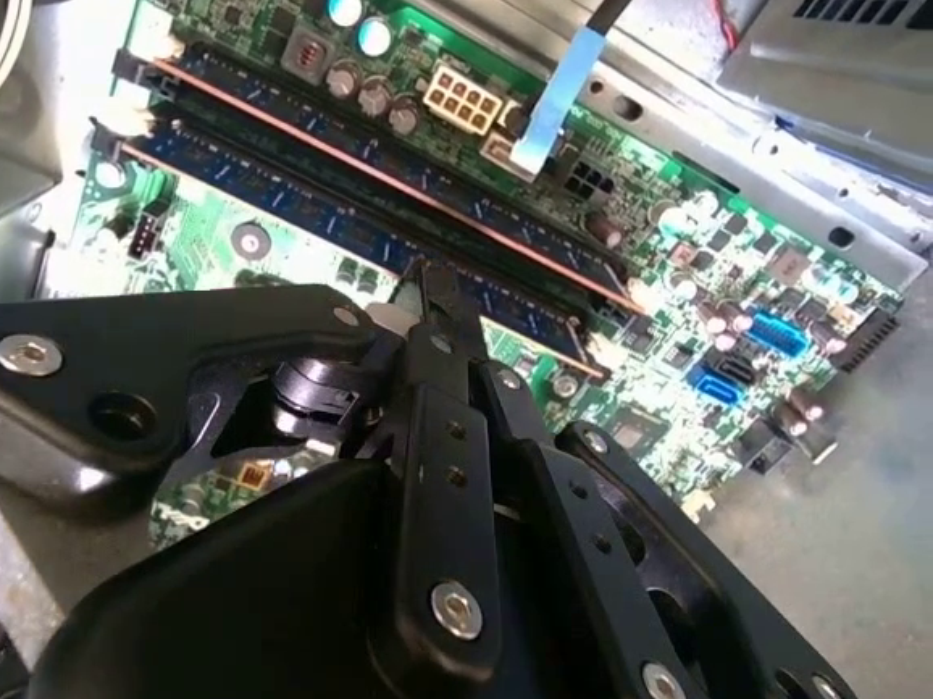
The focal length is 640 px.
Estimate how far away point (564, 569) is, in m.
0.08
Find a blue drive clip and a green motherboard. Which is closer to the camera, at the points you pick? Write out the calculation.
Blue drive clip: pixel (565, 86), depth ≈ 15.7 cm
Green motherboard: pixel (704, 260), depth ≈ 19.7 cm
Comparison: 15.7 < 19.7
Closer to the camera: blue drive clip
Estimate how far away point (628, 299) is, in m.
0.17
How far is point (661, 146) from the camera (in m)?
0.19
